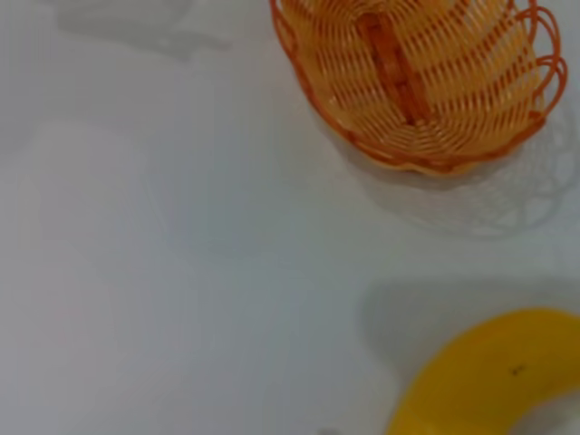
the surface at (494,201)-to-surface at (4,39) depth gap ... 6.3 centimetres
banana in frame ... Y
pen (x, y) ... no pen visible
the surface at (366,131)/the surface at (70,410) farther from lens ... the surface at (366,131)
